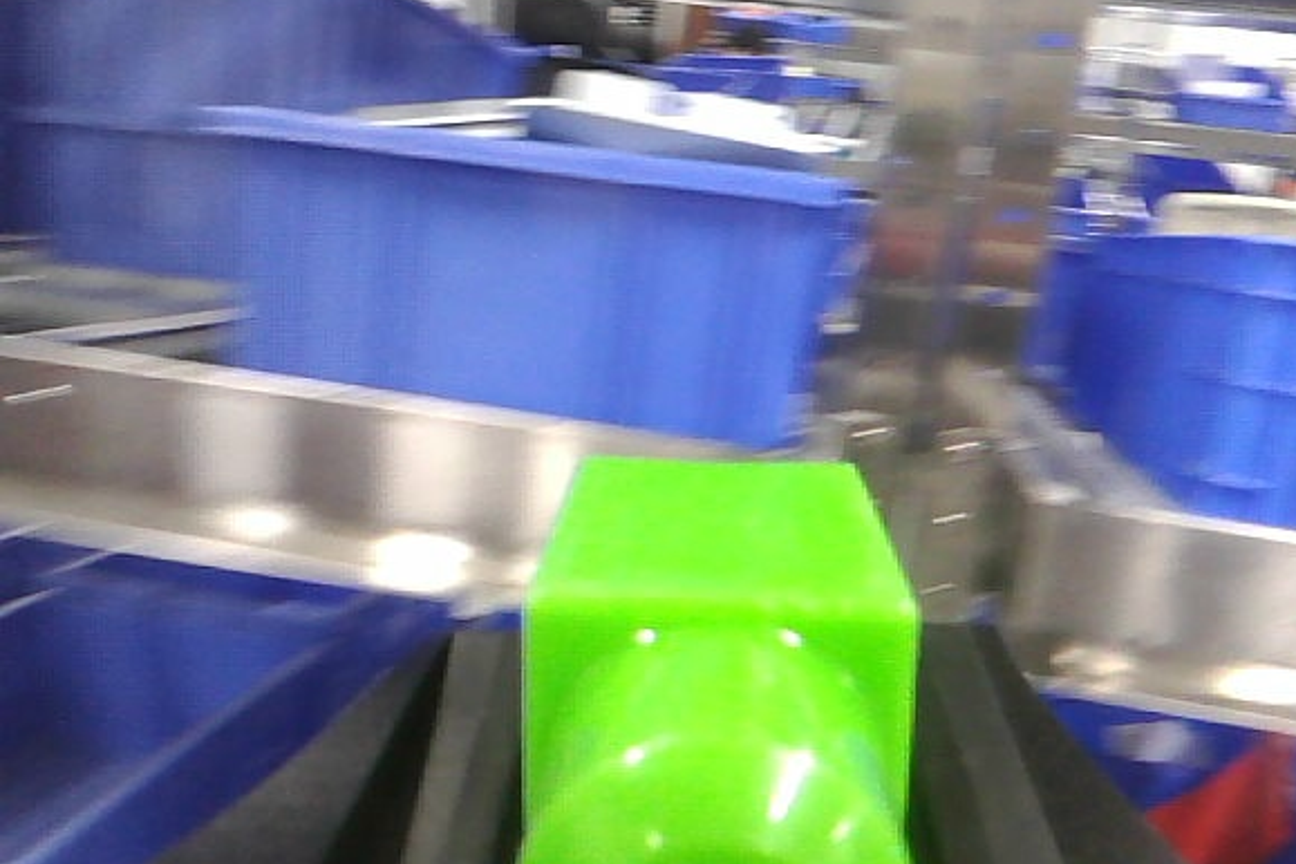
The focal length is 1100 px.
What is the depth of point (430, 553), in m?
0.604
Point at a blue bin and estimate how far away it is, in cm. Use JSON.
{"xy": [513, 269], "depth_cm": 61.0}
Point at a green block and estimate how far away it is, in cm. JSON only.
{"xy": [719, 574], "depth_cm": 9.1}
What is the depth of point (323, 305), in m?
0.634
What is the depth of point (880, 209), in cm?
62.6
